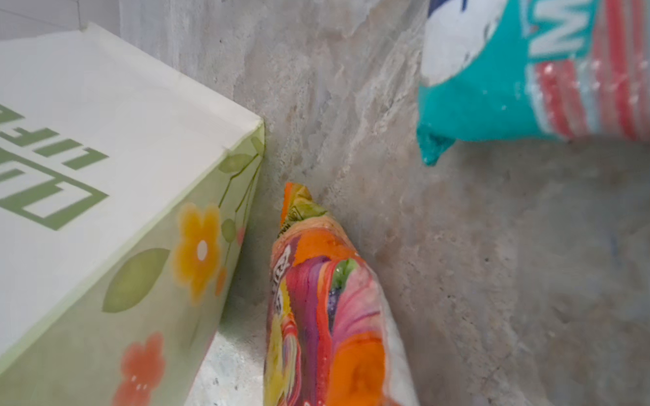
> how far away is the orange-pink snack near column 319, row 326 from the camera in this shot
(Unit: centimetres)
Approximately 10.6 centimetres.
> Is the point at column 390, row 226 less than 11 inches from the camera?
yes
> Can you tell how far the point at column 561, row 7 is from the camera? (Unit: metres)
Looks like 0.064 metres.
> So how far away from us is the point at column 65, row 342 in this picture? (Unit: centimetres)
9.7 centimetres.
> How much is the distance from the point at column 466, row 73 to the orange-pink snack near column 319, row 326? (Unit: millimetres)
The distance is about 79 millimetres.
